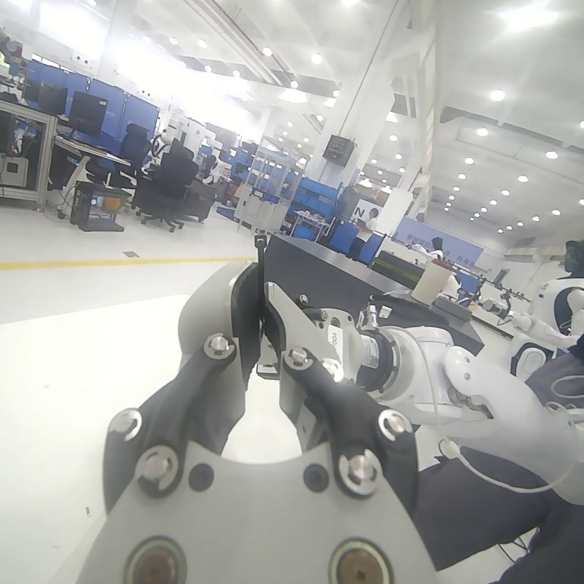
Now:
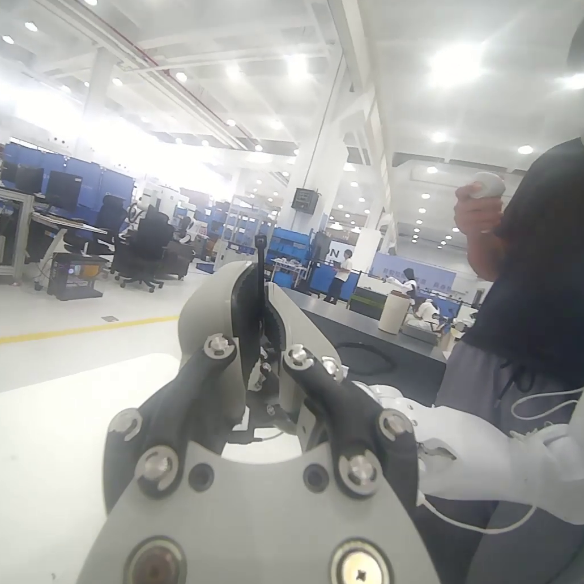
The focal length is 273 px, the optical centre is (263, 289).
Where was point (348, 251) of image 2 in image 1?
[374, 210]
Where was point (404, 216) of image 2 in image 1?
[441, 180]
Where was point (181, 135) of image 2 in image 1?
[211, 62]
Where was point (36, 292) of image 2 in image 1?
[59, 220]
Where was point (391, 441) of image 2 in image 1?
on the gripper
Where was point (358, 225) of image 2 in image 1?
[389, 184]
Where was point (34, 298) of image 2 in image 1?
[57, 226]
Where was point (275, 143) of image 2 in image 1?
[313, 80]
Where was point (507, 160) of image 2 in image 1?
[565, 133]
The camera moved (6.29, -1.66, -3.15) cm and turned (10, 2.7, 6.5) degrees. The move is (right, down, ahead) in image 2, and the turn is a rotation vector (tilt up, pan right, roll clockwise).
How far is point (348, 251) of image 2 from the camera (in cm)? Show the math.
Same point in image 1: (374, 210)
Lens distortion: small
With the camera's turn undone = (374, 210) rotated by (-10, -2.7, -6.5) degrees = (349, 250)
Shift in x = 349 - 348 = 1 px, too small to triangulate
Depth ~ 728.2 cm
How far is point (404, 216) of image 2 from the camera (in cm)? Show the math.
Same point in image 1: (441, 180)
Lens distortion: too large to triangulate
Depth ~ 809.2 cm
